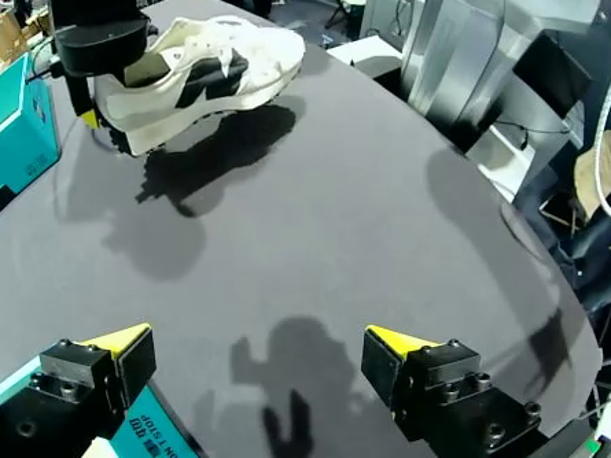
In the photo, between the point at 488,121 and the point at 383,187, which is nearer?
the point at 383,187

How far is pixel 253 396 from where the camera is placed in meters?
0.29

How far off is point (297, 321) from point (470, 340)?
0.24 m

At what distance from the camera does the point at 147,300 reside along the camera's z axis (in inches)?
12.52

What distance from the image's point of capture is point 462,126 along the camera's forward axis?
0.81 metres

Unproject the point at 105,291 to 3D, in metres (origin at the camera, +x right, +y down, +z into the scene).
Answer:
(-0.264, 0.085, 0.313)

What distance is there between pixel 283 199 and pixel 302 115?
6.77 inches

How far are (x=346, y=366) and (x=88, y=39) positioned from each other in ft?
1.29

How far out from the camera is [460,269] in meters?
0.38

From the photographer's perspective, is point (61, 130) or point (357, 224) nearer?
point (357, 224)

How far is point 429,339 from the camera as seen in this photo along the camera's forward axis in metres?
0.33

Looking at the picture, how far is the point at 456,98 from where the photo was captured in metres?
0.71

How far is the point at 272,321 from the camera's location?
32.7cm

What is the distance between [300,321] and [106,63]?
1.046ft

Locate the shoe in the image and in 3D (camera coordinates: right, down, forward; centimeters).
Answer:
[206, 62], at (-10.3, -18.3, 26.6)

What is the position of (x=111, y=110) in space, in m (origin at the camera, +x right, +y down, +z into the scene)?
(-0.196, -0.125, 0.233)

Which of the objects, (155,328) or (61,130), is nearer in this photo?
(155,328)

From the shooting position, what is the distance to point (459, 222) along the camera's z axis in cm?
41.0
